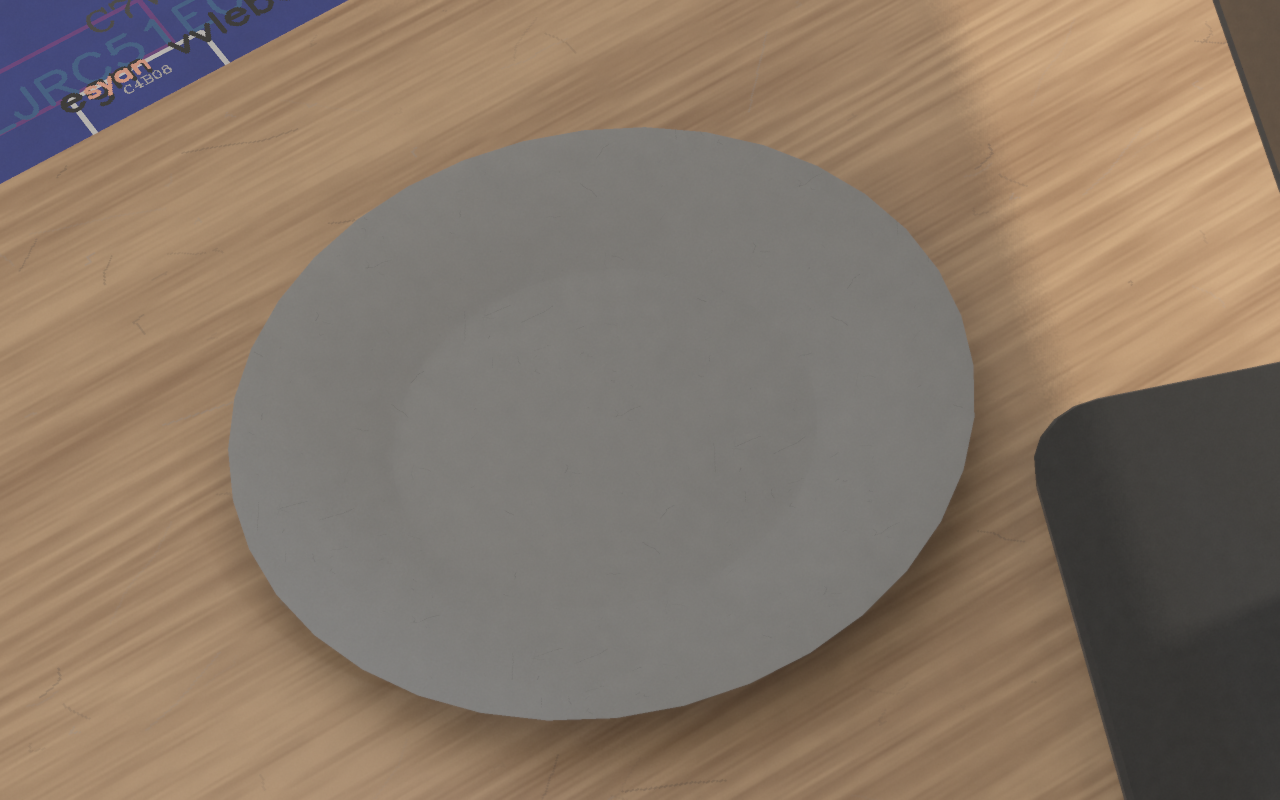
What's the distance from my viewpoint to the plate at x=601, y=423?
Answer: about 4.4 ft
Could you estimate how far point x=848, y=225 is from the camera?
Answer: about 4.5 ft
Tell me how far into the scene point x=314, y=667 sits, measured from the camera.
Answer: about 4.3 ft
What's the distance between point x=1115, y=373 and the plate at x=601, y=423?
Answer: about 0.5 ft
